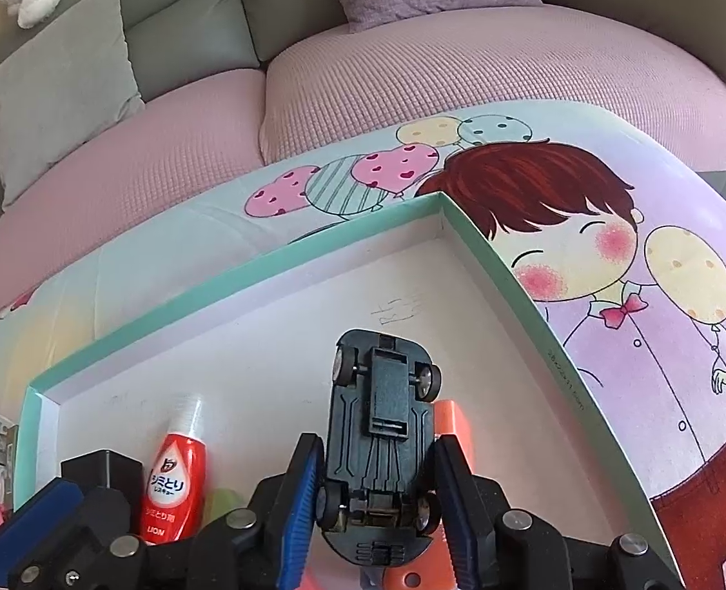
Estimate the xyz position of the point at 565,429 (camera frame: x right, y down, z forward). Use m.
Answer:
(0.083, 0.053, 0.139)

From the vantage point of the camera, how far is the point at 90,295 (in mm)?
278

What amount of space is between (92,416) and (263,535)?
0.647 ft

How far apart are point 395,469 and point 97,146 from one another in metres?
0.749

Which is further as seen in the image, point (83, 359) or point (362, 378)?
point (83, 359)

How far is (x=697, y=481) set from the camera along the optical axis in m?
0.105

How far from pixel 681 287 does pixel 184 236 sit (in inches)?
13.17

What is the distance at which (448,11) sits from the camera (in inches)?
23.25

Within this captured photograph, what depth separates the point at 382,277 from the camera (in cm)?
21.1

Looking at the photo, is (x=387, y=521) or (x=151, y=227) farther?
(x=151, y=227)

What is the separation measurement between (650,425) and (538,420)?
5.1 centimetres

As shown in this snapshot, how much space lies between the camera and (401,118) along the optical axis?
1.248 ft

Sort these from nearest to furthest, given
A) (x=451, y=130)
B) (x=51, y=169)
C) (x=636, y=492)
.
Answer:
1. (x=636, y=492)
2. (x=451, y=130)
3. (x=51, y=169)

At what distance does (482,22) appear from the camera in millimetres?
520

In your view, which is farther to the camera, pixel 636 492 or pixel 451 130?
pixel 451 130

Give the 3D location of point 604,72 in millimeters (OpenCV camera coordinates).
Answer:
(301, -296, 380)

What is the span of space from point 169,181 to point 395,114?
0.836 ft

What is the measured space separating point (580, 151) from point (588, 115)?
8.6 cm

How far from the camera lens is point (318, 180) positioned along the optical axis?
0.286 meters

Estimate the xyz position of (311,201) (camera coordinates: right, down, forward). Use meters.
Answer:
(-0.036, -0.065, 0.270)

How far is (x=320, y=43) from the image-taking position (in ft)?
1.969

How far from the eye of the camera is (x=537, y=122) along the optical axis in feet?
0.928

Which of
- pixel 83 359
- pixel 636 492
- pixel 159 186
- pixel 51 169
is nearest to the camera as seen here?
pixel 636 492
